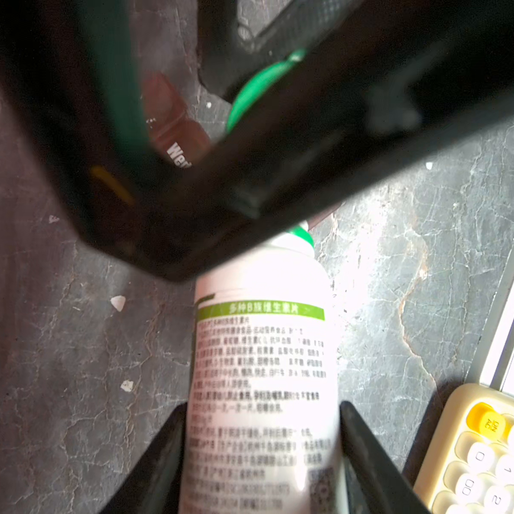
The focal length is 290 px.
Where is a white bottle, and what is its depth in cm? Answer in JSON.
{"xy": [264, 450], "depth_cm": 6.9}
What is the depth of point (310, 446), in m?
0.07
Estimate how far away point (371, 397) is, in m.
0.19
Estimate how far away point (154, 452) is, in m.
0.07
